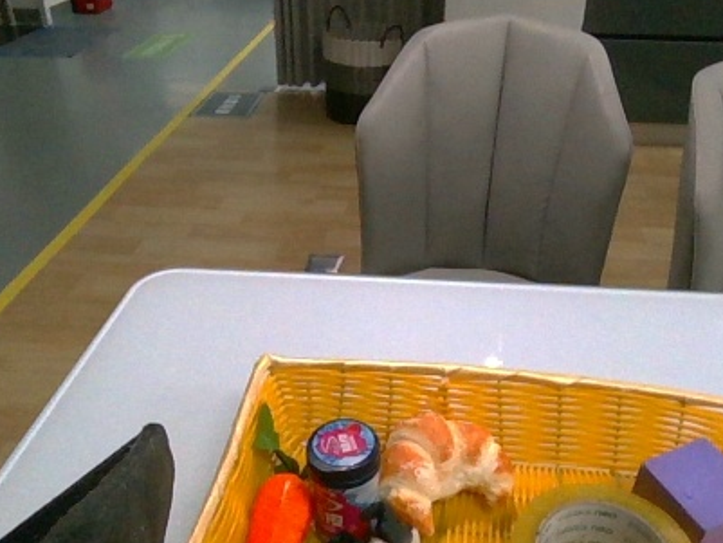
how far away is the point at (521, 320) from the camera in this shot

I'd say 29.7 in.

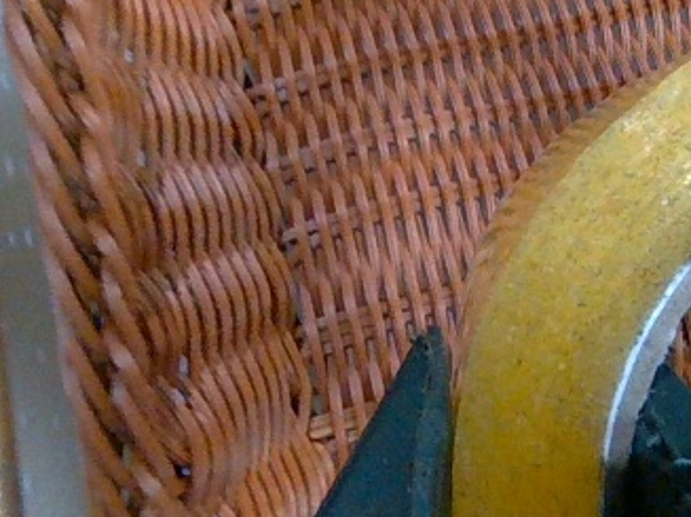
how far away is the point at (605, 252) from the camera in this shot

I'd say 3.1 in.

